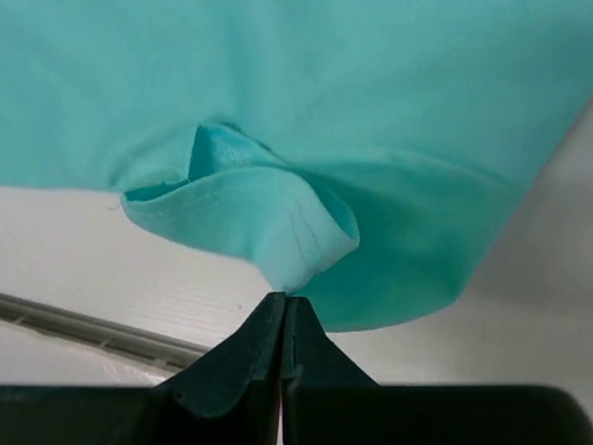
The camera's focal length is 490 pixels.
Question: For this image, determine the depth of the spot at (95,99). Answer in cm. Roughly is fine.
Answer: Its depth is about 24 centimeters.

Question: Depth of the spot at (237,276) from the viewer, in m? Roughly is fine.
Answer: Roughly 0.26 meters.

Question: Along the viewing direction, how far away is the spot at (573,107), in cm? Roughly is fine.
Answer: 16 centimeters or so.

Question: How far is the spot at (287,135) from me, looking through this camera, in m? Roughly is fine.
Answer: The camera is 0.20 meters from the spot at (287,135).

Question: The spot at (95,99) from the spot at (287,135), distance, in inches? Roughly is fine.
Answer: ~4 inches

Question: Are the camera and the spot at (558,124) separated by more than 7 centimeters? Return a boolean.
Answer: True

